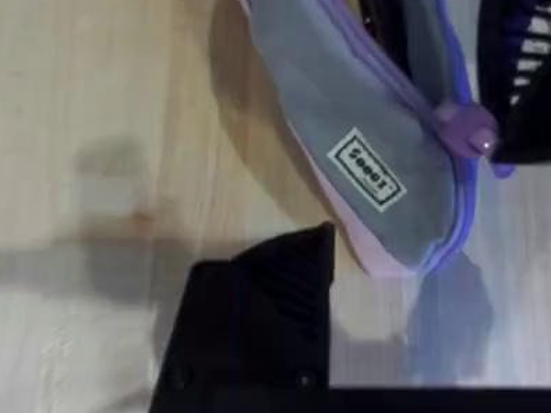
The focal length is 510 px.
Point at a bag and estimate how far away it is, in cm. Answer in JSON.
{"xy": [394, 136], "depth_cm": 23.1}
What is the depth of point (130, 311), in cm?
24.7
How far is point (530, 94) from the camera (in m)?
0.163
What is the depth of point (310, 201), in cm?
28.7
